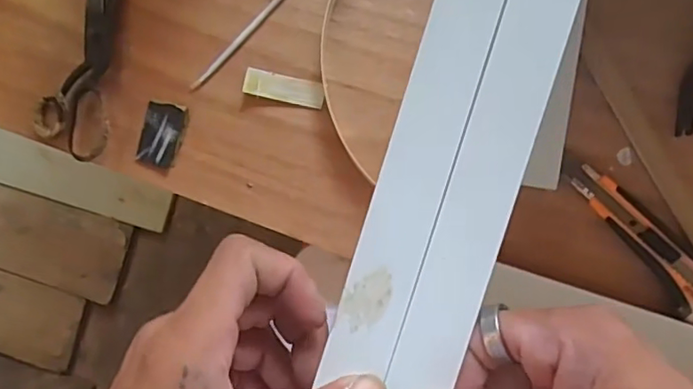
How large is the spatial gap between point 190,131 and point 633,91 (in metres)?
0.381

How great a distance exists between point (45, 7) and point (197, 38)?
0.156m

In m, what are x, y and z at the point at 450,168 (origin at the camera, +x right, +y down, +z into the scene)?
(0.035, -0.009, 0.199)

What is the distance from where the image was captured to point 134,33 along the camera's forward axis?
0.523 m

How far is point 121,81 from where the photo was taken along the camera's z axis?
20.41 inches

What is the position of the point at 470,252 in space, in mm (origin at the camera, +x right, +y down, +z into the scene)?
(42, 20, 199)

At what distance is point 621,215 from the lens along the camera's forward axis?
0.484m

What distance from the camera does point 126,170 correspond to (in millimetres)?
520

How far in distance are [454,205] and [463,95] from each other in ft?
0.124

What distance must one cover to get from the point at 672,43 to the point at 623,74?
0.043 meters

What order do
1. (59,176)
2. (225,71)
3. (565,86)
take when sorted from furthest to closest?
(59,176) > (225,71) > (565,86)

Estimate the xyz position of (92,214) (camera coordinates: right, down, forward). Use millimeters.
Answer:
(-540, 43, 1204)

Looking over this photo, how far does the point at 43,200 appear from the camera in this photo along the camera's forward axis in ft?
3.917

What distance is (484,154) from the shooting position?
0.651 feet

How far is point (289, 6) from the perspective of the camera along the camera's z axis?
0.513m

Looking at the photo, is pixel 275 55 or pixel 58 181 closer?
pixel 275 55

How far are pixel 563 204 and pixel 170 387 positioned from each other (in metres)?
0.392

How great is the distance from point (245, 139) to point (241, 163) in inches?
0.87

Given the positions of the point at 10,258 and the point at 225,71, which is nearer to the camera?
the point at 225,71

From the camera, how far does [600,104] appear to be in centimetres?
49.2

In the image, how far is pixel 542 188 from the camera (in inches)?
18.75

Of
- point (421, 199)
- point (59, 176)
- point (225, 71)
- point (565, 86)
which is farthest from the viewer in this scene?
point (59, 176)

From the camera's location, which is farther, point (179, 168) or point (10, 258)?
point (10, 258)
